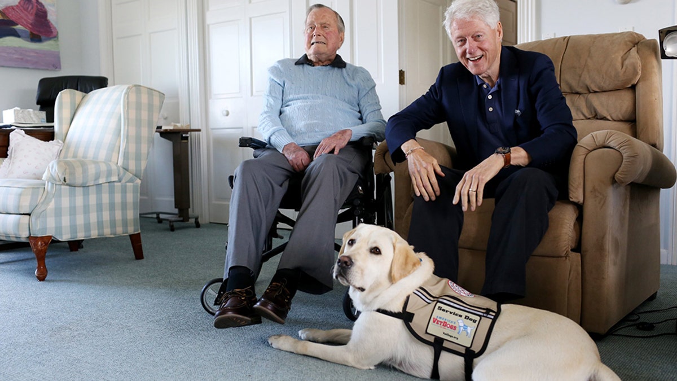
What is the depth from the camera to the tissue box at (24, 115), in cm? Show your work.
Edges: (2, 115), (45, 115)
True span across the line of sight ≈ 28.9 cm
Span in pixels = 45 - 2 = 43 px
Focal length ≈ 550 px
Depth = focal length · true span / span in pixels = 550 · 28.9 / 43 = 369.7 cm
